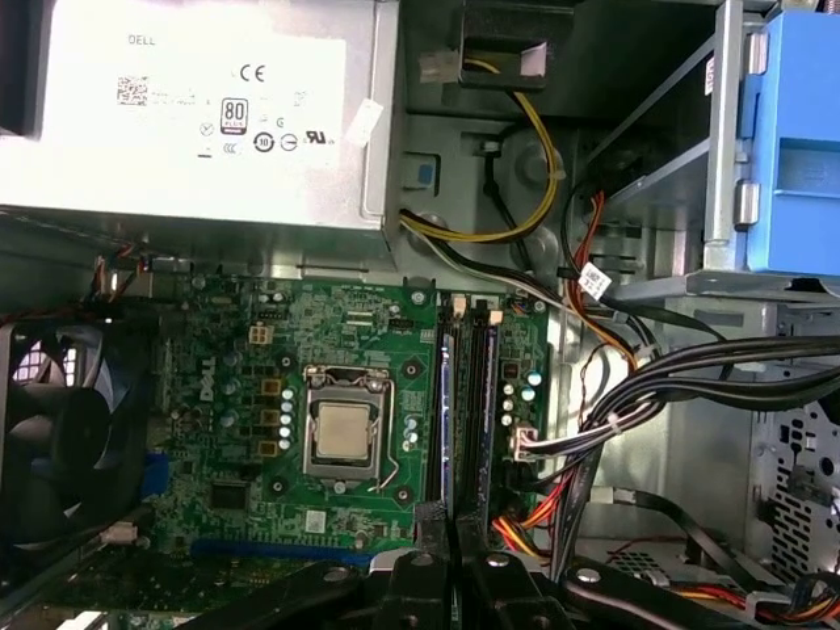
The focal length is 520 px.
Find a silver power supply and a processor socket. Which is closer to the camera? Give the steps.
Silver power supply: at (197, 105), depth ≈ 17.0 cm
Processor socket: at (349, 432), depth ≈ 30.5 cm
Compare the depths: 17.0 < 30.5
Closer: silver power supply
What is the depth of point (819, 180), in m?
0.162
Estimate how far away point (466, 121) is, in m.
0.322
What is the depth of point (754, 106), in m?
0.167
